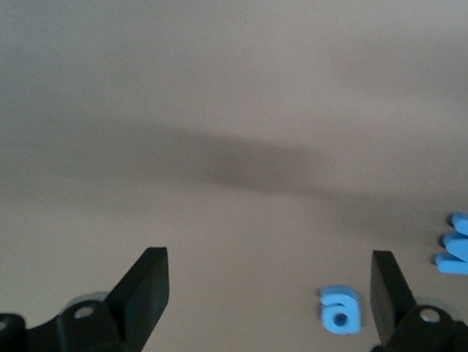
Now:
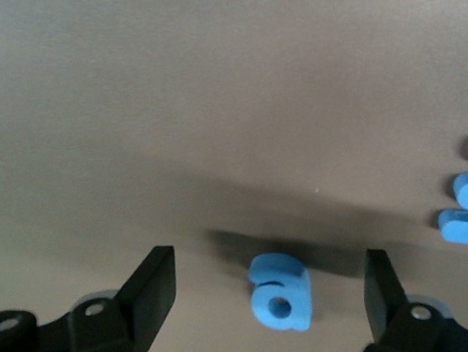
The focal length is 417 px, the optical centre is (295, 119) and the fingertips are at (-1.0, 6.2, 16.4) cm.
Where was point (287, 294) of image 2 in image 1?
[346, 311]
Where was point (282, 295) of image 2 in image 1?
[342, 312]
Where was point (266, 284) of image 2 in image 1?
[332, 305]
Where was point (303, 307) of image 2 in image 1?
[356, 319]
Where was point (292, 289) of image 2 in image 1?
[350, 308]
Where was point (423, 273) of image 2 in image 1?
[428, 291]
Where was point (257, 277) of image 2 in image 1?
[327, 301]
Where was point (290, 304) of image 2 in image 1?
[348, 317]
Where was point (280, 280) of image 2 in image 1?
[342, 302]
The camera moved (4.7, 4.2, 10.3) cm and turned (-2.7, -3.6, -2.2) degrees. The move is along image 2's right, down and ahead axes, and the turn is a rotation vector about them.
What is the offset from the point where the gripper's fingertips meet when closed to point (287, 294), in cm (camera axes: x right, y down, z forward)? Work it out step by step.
In image 1: (346, 311)
Lens distortion: small
Corrected for the turn = (346, 311) rotated by (2.7, 3.6, 2.2) degrees = (365, 292)
Shift in x = 365 - 287 = 78 px
Pixels from centre = 365 - 295 = 70 px
Depth = (focal length * move right - pixels from centre * move ahead) / shift = (417 * 4.7 - 70 * 10.3) / 78 = (1959.9 - 721) / 78 = 1238.9 / 78 = 15.9 cm
Right of the camera = (x - centre x) * depth / focal length = (287 - 295) * 15.9 / 417 = -0.3 cm
Down from the camera = (y - centre y) * depth / focal length = (294 - 119) * 15.9 / 417 = 6.7 cm
From the fingertips = (right, down, depth) - fingertips = (-0.3, 6.7, 15.9) - (-1.0, 6.2, 16.4) = (0.7, 0.5, -0.5) cm
Would closing now pinch that exact spot? yes
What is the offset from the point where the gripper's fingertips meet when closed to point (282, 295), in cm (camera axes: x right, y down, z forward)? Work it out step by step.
In image 1: (342, 312)
Lens distortion: small
Corrected for the turn = (342, 312) rotated by (2.7, 3.6, 2.2) degrees = (360, 292)
Shift in x = 360 - 282 = 78 px
Pixels from centre = 360 - 295 = 65 px
Depth = (focal length * move right - pixels from centre * move ahead) / shift = (417 * 4.7 - 65 * 10.3) / 78 = (1959.9 - 669.5) / 78 = 1290.4 / 78 = 16.5 cm
Right of the camera = (x - centre x) * depth / focal length = (282 - 295) * 16.5 / 417 = -0.5 cm
Down from the camera = (y - centre y) * depth / focal length = (295 - 119) * 16.5 / 417 = 7.0 cm
From the fingertips = (right, down, depth) - fingertips = (-0.5, 7.0, 16.5) - (-1.0, 6.2, 16.4) = (0.5, 0.8, 0.1) cm
Would closing now pinch that exact spot? yes
